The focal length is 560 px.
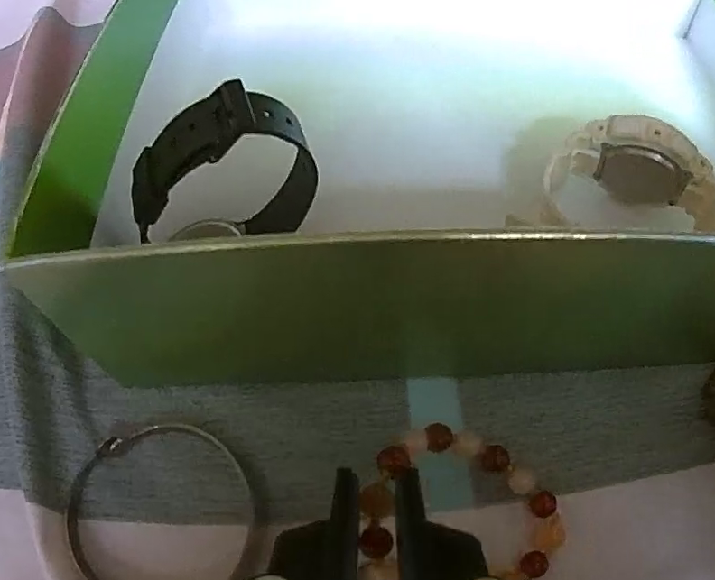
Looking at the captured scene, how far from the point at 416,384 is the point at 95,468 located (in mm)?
102

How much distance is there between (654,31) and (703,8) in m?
0.034

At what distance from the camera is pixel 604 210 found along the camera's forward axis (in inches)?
7.58

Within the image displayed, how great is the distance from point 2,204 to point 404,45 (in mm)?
193

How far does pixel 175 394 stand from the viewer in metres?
0.163

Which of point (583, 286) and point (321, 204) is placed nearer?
point (583, 286)

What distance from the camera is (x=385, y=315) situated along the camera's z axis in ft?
0.421

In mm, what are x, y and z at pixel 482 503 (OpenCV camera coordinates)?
(35, 59, 143)

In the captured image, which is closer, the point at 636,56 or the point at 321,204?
the point at 321,204

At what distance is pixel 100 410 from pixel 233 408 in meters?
0.045

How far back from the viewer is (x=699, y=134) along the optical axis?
0.218 meters

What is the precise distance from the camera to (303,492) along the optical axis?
5.78 inches

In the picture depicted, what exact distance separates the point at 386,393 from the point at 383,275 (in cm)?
5.9

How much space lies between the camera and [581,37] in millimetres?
254

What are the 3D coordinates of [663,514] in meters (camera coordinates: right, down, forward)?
(0.091, 0.065, 0.137)

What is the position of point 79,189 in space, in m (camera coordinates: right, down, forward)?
(-0.078, -0.030, 0.141)

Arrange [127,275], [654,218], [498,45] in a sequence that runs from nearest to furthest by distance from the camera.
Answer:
1. [127,275]
2. [654,218]
3. [498,45]

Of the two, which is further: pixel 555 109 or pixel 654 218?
pixel 555 109

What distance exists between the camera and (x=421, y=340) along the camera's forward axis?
140mm

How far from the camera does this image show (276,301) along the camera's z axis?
0.121 m

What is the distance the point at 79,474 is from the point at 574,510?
14.8 cm

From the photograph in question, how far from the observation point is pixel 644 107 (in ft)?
0.742

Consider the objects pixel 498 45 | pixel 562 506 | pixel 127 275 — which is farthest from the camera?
pixel 498 45
